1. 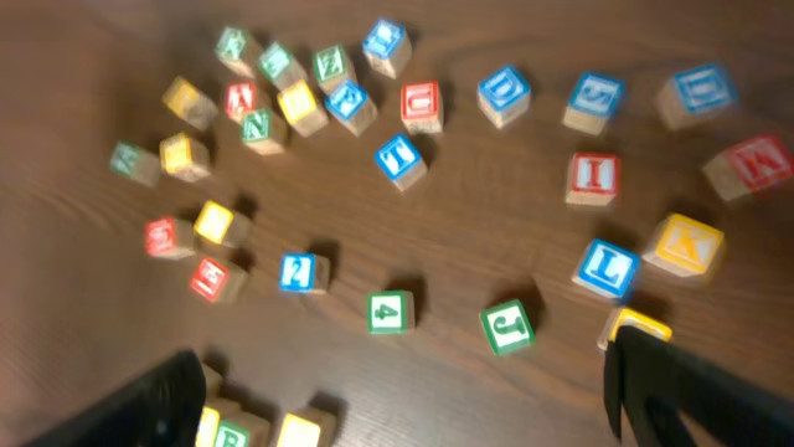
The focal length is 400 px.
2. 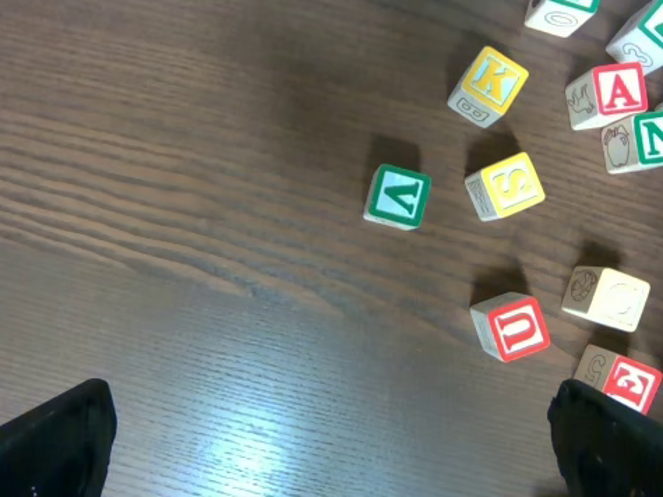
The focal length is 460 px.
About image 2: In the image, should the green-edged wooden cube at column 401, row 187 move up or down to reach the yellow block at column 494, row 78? Up.
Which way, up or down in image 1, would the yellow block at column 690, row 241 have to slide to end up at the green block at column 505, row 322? Down.
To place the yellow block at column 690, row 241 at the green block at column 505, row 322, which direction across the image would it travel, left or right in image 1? Left.
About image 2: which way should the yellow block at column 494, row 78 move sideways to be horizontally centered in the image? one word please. Left.
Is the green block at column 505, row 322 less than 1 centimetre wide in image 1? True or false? False.
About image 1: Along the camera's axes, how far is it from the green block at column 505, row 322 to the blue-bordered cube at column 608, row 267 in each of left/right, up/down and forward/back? Right by 7 centimetres, up by 4 centimetres, back by 1 centimetre.
